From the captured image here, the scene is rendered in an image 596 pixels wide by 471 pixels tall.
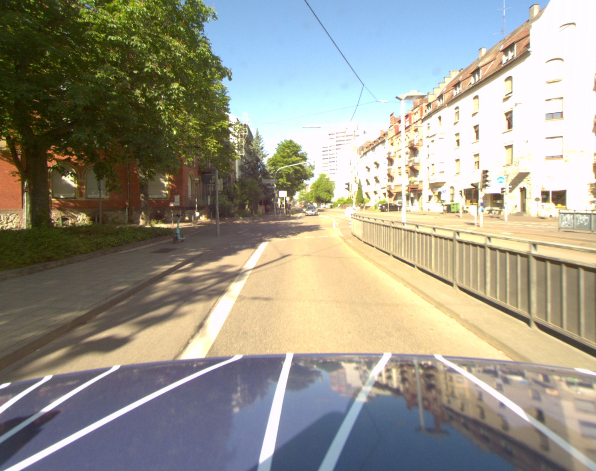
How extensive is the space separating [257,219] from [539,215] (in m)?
26.3

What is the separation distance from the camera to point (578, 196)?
25431 mm

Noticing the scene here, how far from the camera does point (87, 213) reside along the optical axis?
21693 millimetres

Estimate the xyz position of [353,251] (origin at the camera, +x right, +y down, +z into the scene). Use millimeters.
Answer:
(1772, 483, 9583)

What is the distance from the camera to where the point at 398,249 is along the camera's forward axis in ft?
23.0

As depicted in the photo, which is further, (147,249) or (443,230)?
(443,230)

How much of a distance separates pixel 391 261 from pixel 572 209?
92.7ft

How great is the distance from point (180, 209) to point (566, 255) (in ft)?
82.2

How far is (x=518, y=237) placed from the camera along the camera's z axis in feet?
41.9

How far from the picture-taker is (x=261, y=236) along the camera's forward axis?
1608cm

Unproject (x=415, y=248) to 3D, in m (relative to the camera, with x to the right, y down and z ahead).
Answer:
(2.37, 0.25, 6.00)

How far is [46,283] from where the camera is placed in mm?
5981

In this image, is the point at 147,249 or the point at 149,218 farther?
the point at 149,218

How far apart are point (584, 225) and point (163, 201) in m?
26.8

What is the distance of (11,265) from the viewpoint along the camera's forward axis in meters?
5.86

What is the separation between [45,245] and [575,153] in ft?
118

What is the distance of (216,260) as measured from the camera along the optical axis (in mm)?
9199

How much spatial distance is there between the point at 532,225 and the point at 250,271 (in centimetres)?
2074

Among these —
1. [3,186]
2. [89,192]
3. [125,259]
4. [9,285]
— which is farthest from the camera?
[89,192]

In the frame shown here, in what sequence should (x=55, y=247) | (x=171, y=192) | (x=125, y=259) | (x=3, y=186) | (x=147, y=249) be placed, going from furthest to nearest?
1. (x=171, y=192)
2. (x=3, y=186)
3. (x=147, y=249)
4. (x=125, y=259)
5. (x=55, y=247)

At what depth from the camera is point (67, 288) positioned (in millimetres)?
5704

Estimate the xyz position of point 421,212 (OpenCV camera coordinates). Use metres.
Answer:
(17.48, -3.47, 41.47)

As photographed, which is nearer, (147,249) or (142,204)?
(147,249)
